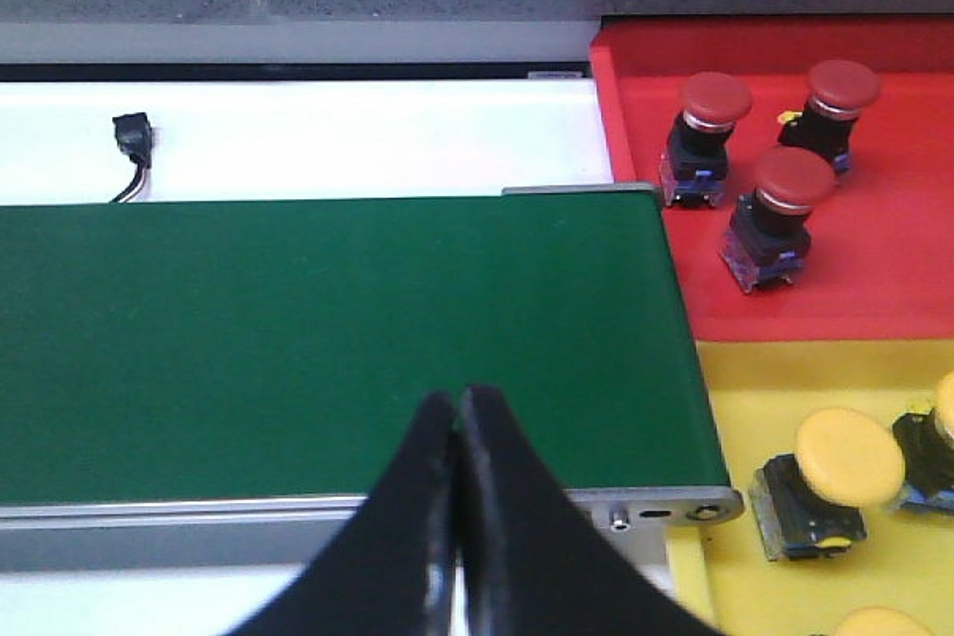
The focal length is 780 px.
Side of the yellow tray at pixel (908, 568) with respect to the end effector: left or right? Should be right.
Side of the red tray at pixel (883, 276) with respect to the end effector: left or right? Should be right.
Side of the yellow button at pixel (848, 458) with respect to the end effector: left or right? Should be right.
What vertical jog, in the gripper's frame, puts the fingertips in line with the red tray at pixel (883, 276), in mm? Move the gripper 99 mm down.
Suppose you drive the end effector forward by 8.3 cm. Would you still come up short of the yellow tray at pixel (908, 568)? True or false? true
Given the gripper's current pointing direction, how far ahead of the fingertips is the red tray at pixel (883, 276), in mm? Approximately 298 mm.
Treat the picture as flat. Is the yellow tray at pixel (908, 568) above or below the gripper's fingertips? In the picture, the yellow tray at pixel (908, 568) is below the gripper's fingertips.
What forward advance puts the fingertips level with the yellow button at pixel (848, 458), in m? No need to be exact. 0.14 m forward.
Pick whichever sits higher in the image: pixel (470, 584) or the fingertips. In the image, the fingertips appear higher than pixel (470, 584).
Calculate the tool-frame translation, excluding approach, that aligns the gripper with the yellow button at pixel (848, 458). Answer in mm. It's 138 mm right and 104 mm down.
